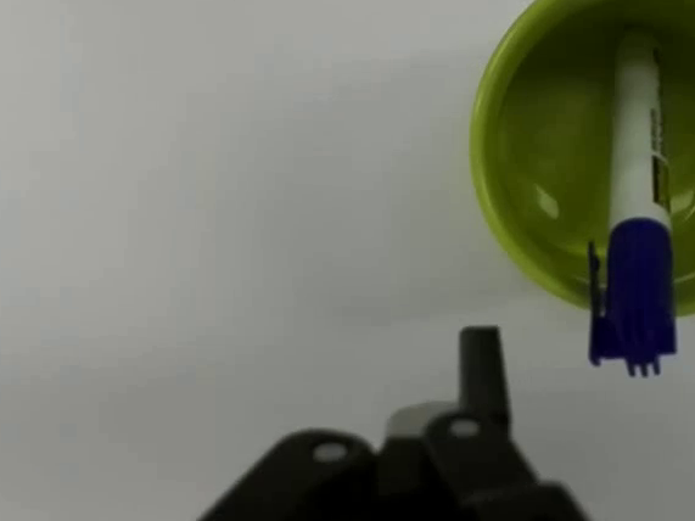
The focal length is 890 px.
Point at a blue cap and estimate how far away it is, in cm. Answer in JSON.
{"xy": [629, 306], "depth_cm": 20.5}
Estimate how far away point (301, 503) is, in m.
0.107
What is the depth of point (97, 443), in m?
0.330
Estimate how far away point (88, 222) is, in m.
0.318
